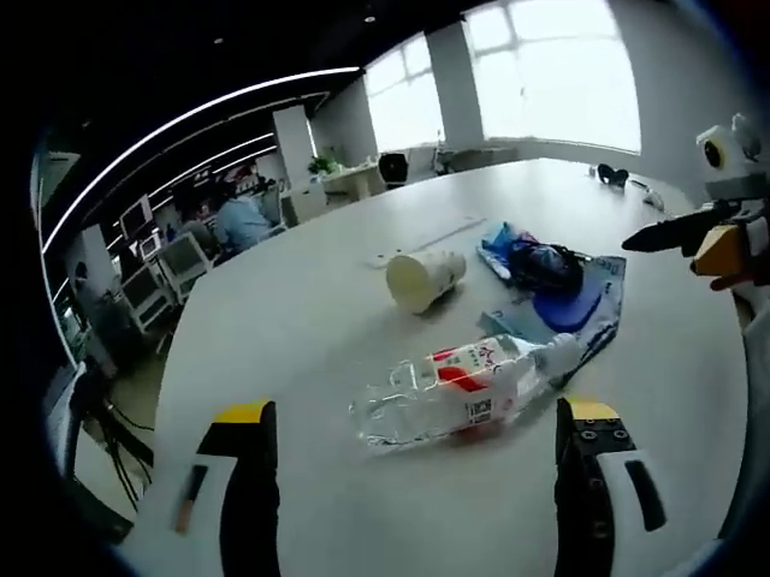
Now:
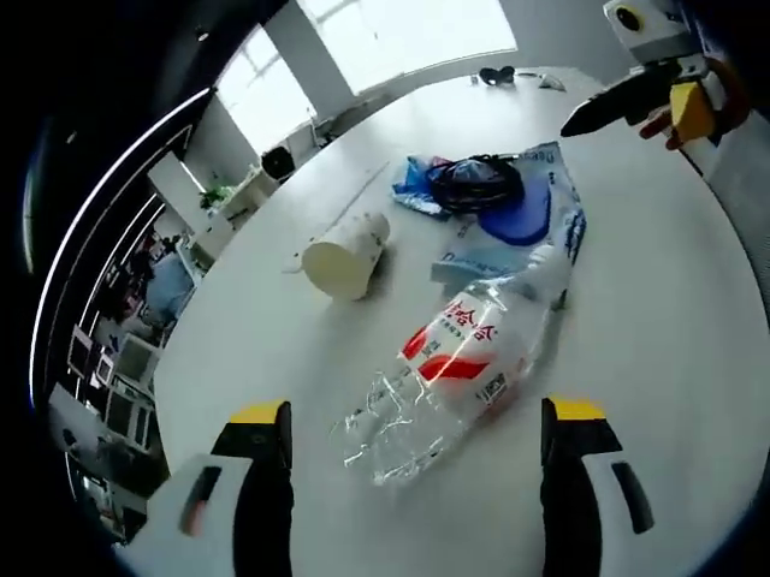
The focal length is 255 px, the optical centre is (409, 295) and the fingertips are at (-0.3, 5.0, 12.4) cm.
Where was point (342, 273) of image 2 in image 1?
[414, 288]
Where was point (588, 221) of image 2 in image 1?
[617, 335]
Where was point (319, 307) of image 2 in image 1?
[383, 304]
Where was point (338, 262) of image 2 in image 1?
[415, 279]
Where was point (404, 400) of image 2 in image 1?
[417, 385]
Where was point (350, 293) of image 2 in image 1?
[413, 306]
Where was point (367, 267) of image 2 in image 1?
[434, 292]
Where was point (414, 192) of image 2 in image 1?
[496, 254]
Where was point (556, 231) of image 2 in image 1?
[587, 330]
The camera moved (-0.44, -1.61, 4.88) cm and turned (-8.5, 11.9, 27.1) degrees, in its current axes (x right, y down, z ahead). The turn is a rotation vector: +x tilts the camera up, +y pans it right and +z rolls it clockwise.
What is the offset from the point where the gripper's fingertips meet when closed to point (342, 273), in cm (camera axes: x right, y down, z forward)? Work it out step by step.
Same point in image 1: (414, 288)
Lens distortion: small
Corrected for the turn = (414, 288) rotated by (8.5, -11.9, -27.1) degrees = (349, 262)
Disparity in y = 262 - 273 = -11 px
Pixels from centre = 262 - 295 = -33 px
Depth = (focal length * move down - pixels from centre * move ahead) / disparity = (255 * (-1.61) - (-33) * 4.88) / (-11) = (-410.55 - (-161.04)) / (-11) = -249.51 / (-11) = 22.7 cm
Right of the camera = (x - centre x) * depth / focal length = (342 - 409) * 22.7 / 255 = -6.0 cm
Down from the camera = (y - centre y) * depth / focal length = (273 - 295) * 22.7 / 255 = -2.0 cm
From the fingertips = (right, down, depth) - fingertips = (-6.0, -2.0, 22.7) - (-0.3, 5.0, 12.4) = (-5.7, -7.0, 10.3) cm
Between the fingers? no
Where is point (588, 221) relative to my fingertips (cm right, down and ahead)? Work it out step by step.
Same point in image 1: (617, 335)
Lens distortion: too large to triangulate
Depth by eye ≈ 18.9 cm
Right of the camera ≈ 16.9 cm
Down from the camera ≈ -7.0 cm
From the fingertips = (right, down, depth) - fingertips = (16.9, -7.0, 18.9) - (-0.3, 5.0, 12.4) = (17.2, -12.0, 6.5) cm
Between the fingers? no
